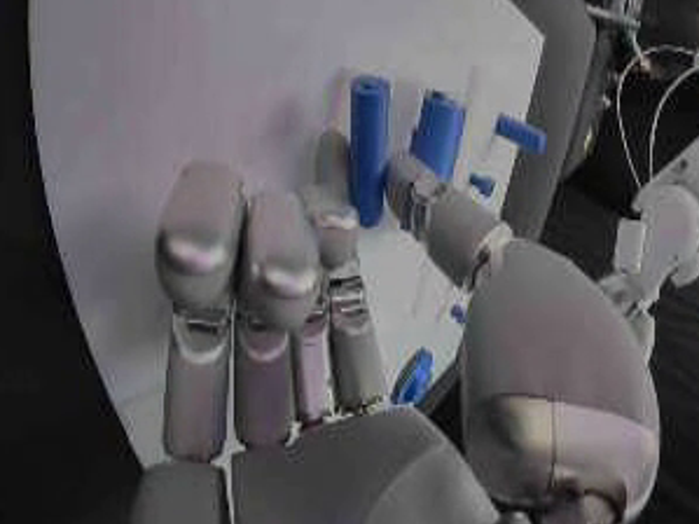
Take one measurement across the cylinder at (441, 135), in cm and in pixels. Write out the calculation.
True size ≈ 2.4 cm
Edge pixels: (416, 128), (461, 141)
Size in pixels = sqrt((461 - 416)^2 + (141 - 128)^2) = 47 px
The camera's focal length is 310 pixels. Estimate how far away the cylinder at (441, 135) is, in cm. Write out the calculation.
Depth = focal length * true size / size in pixels = 310 * 2.4 / 47 = 15.8 cm
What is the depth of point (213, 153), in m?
0.100
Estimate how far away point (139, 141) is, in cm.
8.0
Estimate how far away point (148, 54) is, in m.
0.073
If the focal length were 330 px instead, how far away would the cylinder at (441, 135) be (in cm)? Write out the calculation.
Depth = focal length * true size / size in pixels = 330 * 2.4 / 47 = 16.9 cm
